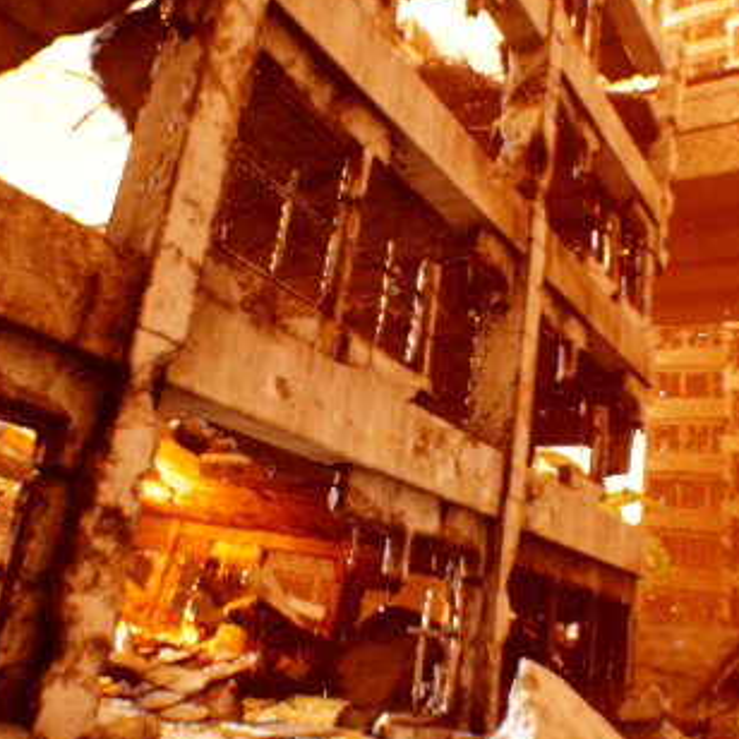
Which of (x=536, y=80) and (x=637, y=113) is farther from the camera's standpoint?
(x=637, y=113)

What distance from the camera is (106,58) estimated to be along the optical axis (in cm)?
653

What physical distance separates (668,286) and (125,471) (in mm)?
29840

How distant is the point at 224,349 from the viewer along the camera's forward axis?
4.98m

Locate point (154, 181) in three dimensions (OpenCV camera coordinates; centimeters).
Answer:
(-137, -119, 469)

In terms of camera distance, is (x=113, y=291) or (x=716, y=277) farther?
(x=716, y=277)

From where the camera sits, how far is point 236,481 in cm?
1147

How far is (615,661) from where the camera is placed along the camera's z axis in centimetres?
1163

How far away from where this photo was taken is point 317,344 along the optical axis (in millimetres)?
5994

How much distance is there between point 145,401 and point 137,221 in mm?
1144

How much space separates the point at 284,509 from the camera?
1426cm

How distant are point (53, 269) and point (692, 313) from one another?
107 feet

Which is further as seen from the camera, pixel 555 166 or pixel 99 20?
pixel 555 166

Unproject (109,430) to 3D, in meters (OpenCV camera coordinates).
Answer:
(-1.45, 0.33, 4.17)

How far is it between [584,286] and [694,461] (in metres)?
35.5

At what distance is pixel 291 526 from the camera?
1535 cm

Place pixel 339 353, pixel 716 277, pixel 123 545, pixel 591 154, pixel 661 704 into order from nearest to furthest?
pixel 123 545
pixel 339 353
pixel 661 704
pixel 591 154
pixel 716 277

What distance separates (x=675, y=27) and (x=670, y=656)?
4879 centimetres

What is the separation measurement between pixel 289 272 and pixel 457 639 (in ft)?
18.7

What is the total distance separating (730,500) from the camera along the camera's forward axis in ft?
120

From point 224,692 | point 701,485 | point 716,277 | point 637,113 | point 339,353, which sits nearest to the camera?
point 339,353

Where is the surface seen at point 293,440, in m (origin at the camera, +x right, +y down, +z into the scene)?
(-0.58, 0.51, 5.65)

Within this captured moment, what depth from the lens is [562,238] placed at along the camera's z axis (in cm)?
1463
